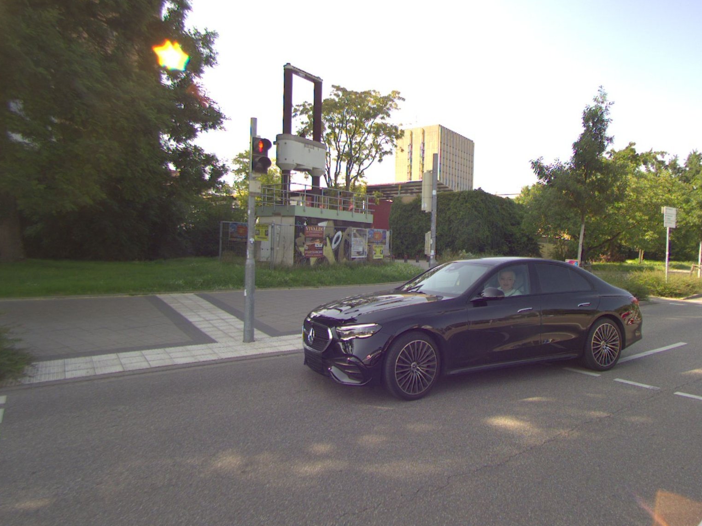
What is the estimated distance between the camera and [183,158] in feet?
51.2

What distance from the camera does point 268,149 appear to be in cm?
723

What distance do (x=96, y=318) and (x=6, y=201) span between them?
31.6 feet

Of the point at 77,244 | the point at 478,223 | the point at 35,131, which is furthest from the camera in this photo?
the point at 478,223

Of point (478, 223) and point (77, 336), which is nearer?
point (77, 336)

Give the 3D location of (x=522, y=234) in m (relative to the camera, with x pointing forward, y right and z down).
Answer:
(38.93, 14.95, -2.41)

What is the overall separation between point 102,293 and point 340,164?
36978mm

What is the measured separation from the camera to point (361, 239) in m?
19.6

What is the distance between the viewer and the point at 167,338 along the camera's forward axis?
24.8 ft

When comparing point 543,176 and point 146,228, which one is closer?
point 543,176

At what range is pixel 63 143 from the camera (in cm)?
1179

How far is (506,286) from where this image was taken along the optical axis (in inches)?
234

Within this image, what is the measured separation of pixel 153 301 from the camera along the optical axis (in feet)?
35.8

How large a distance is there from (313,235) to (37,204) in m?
8.79

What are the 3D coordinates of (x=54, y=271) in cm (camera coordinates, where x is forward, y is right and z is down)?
(1454, -896, 25)

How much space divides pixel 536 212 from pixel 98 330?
29250 mm

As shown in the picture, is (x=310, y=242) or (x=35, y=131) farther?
(x=310, y=242)

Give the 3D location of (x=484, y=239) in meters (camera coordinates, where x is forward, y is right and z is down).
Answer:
(36.88, 10.98, -1.84)

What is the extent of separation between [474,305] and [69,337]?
20.4 feet

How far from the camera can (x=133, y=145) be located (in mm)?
12719

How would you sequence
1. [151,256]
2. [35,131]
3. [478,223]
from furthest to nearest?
[478,223] → [151,256] → [35,131]

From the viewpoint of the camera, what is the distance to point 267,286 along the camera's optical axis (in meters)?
13.9

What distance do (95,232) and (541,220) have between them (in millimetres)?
26683
